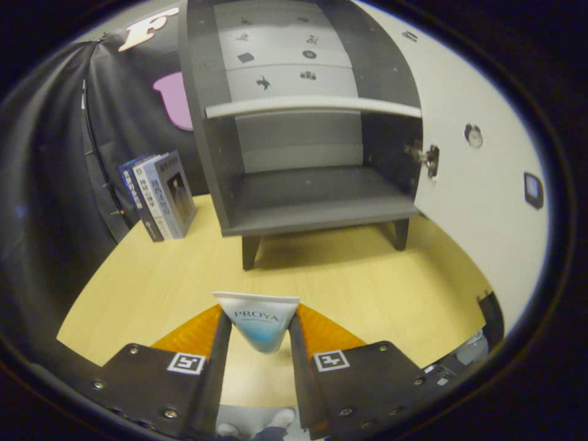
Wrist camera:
Is the cabinet at [313, 131] farther from the camera than pixel [429, 261], or is it the other way around?

the cabinet at [313, 131]

Estimate the distance between the camera and the pale shelf at [313, 105].

22.6 cm

Is the tube at [258, 318] out past 7 cm from the camera? Yes or no?

yes

Identify the one closer to the camera: pixel [422, 252] or pixel [229, 109].

pixel [229, 109]

The wooden table at [157, 288] — depth?

33.6 cm

How much further from the lens than pixel [389, 346] is pixel [195, 118]?

13.5 cm

Is pixel [192, 185] nearer to the camera than pixel [224, 261], or the other way round?

pixel [224, 261]

